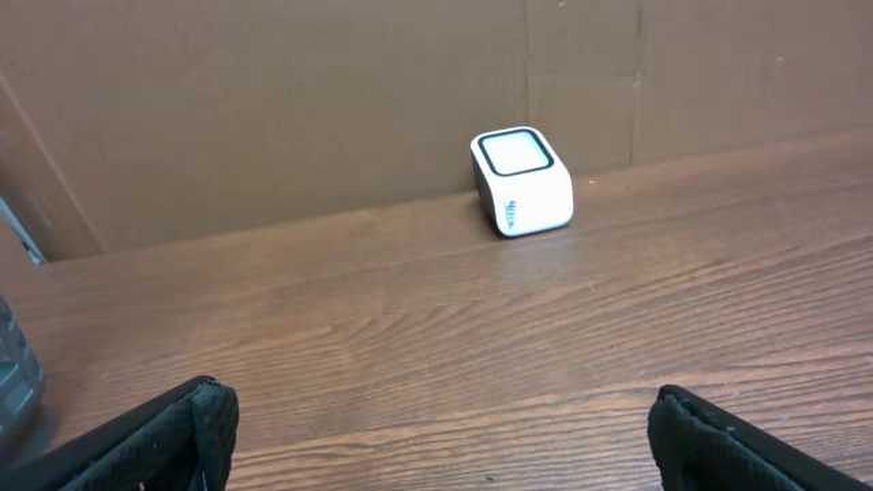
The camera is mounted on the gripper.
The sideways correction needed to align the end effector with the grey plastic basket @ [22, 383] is 293mm left.
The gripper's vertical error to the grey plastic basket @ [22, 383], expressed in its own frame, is 151mm down.
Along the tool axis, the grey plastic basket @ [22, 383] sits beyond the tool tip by 164mm.
